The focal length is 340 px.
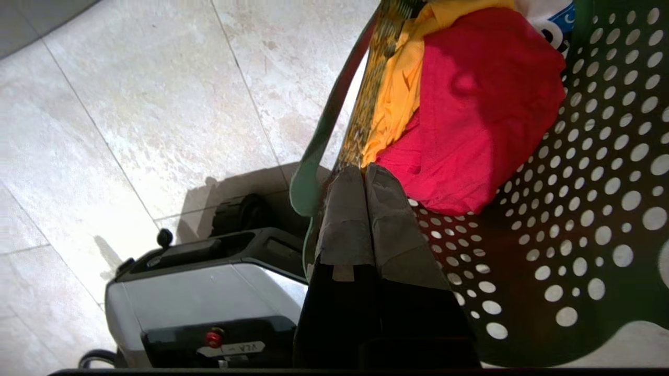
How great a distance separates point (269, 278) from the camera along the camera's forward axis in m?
0.415

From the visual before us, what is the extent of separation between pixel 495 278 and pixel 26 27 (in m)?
0.879

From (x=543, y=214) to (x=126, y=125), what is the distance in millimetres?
732

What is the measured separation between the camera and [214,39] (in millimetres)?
559

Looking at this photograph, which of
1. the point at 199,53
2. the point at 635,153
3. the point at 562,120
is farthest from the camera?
the point at 199,53

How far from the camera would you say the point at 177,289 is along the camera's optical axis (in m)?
0.452

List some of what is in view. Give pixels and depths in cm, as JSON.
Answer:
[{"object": "tiled floor", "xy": [131, 104], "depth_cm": 64.1}, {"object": "clothes", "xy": [470, 109], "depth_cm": 40.2}]

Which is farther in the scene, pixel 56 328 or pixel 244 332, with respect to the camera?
pixel 56 328

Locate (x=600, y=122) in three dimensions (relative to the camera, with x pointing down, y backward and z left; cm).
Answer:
(-7.0, -35.2, -28.0)

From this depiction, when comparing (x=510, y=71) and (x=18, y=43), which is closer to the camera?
(x=510, y=71)

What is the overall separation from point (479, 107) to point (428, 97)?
0.062 m

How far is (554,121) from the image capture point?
0.432 metres

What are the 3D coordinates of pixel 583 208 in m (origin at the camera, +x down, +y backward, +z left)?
(0.020, -0.346, -0.257)

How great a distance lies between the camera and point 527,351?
319mm

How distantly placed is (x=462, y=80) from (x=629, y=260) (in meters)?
0.238

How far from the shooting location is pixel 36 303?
1008mm

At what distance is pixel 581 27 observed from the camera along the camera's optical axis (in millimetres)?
403

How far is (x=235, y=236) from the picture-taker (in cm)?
48.7
